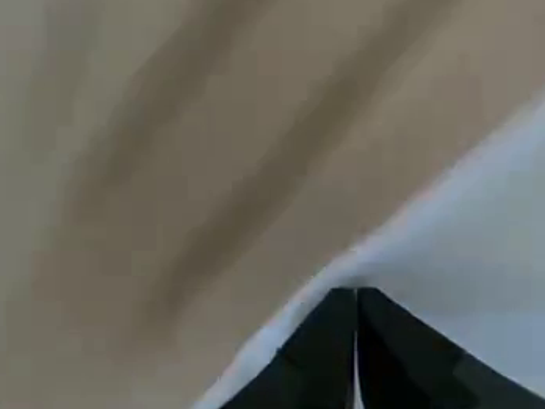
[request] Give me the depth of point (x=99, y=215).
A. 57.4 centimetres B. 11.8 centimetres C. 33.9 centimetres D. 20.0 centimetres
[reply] B. 11.8 centimetres
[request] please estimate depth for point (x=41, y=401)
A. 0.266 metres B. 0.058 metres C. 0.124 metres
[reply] C. 0.124 metres
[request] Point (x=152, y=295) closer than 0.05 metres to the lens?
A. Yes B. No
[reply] B. No
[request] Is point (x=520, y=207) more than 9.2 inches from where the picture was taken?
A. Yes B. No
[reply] B. No
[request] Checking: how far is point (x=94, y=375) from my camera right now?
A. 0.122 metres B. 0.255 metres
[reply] A. 0.122 metres
